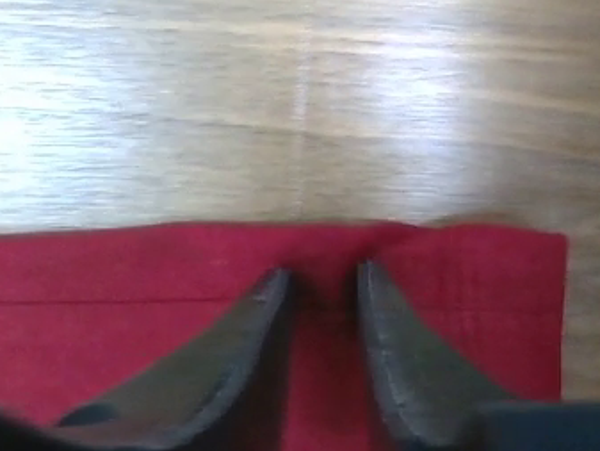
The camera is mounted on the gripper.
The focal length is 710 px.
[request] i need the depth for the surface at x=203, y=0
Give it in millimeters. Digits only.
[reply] 143
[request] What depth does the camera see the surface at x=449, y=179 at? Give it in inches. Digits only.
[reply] 5.9
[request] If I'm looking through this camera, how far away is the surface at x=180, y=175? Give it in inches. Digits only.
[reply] 5.9
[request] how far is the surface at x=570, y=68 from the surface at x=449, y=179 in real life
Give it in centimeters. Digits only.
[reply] 3.5
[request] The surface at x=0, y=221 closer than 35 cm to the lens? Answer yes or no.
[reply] Yes
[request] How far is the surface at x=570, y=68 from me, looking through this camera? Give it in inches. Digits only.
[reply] 5.8
